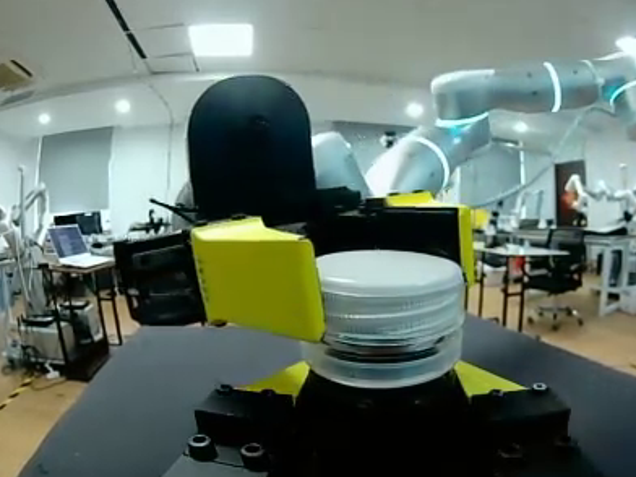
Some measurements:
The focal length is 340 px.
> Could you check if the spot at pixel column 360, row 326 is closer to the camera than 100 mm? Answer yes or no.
Yes
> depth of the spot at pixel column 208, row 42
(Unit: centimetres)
215.9 cm
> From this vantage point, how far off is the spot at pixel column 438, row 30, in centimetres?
207.1 cm
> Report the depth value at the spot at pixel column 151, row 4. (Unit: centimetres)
162.2 cm
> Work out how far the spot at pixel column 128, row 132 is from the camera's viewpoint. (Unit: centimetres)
345.9 cm
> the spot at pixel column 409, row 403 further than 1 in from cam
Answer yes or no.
Yes
